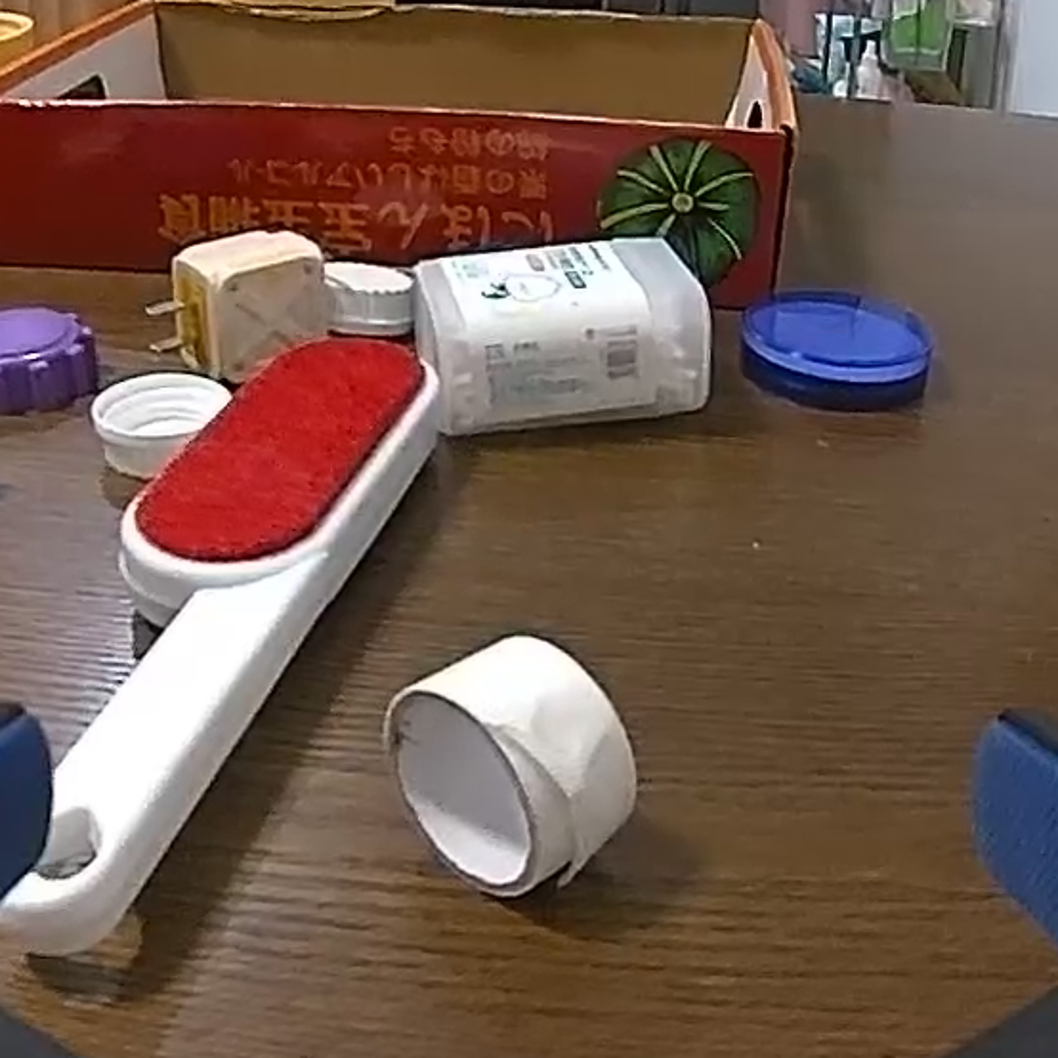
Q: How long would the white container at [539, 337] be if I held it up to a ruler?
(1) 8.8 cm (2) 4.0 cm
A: (1)
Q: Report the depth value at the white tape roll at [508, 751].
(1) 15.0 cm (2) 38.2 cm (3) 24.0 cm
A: (3)
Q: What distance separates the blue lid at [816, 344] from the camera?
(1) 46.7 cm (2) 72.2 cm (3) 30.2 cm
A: (1)
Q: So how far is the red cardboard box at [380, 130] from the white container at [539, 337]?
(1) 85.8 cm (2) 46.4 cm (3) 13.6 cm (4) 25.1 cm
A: (3)
